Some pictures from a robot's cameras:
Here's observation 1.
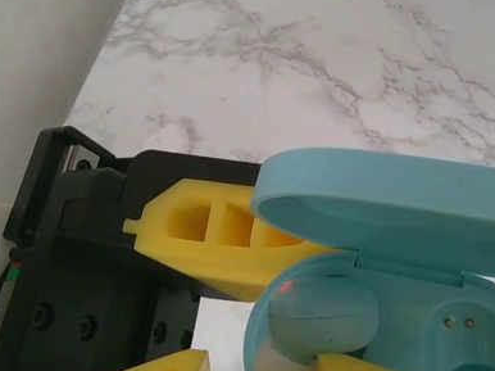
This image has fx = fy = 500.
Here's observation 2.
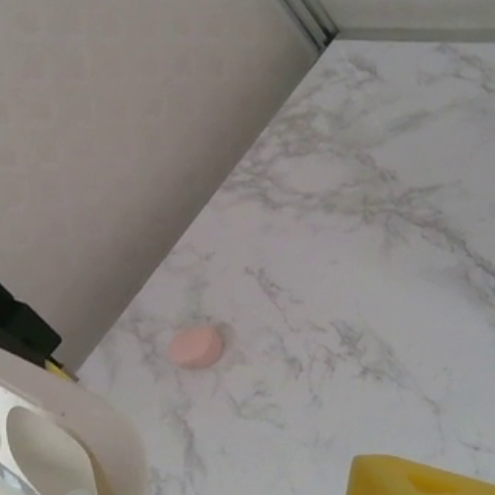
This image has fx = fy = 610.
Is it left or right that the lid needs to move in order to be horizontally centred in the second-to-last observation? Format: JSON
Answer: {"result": "left"}
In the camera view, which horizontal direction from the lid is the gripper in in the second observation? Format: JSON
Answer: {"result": "right"}
